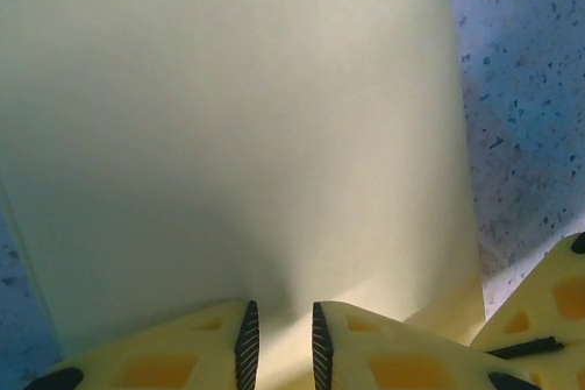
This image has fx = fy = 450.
**Question:** What would it take, sideways and vertically, for the arm to point at the pale yellow sheet at (209,96)? Reply in plain English.
**Answer:** Shift 14mm to the left and 45mm up.

**Question:** How far should the end effector advance along its axis to be level with the pale yellow sheet at (209,96)? Reply in plain English.
**Answer:** Roughly 10mm.

